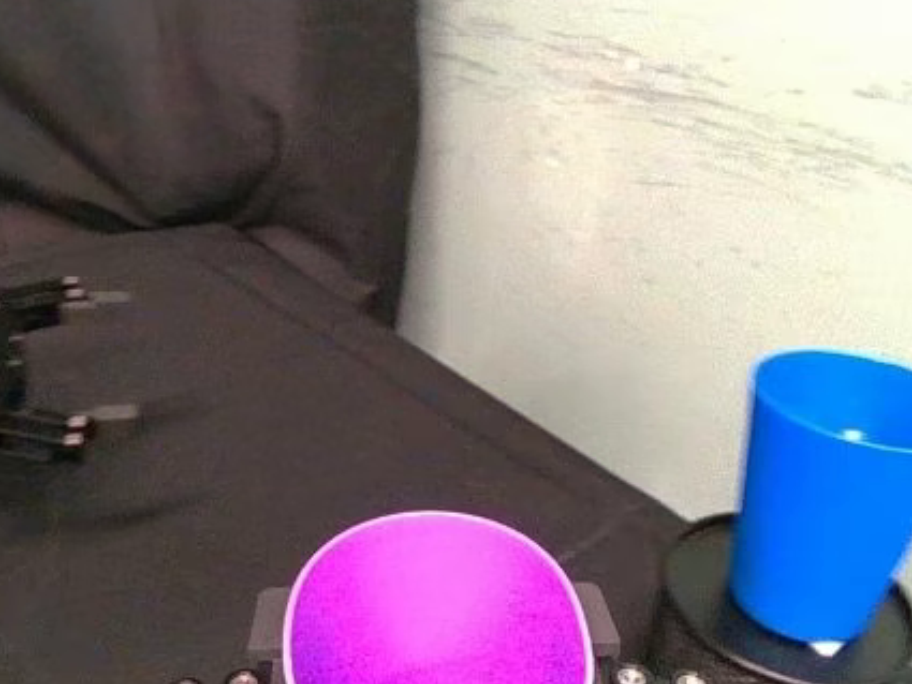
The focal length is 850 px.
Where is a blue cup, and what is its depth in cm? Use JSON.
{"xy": [833, 560], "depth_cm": 25.1}
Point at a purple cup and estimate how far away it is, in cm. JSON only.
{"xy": [438, 650], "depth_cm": 16.9}
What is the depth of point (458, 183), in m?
1.004
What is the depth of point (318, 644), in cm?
16.0
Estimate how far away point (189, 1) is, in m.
0.728
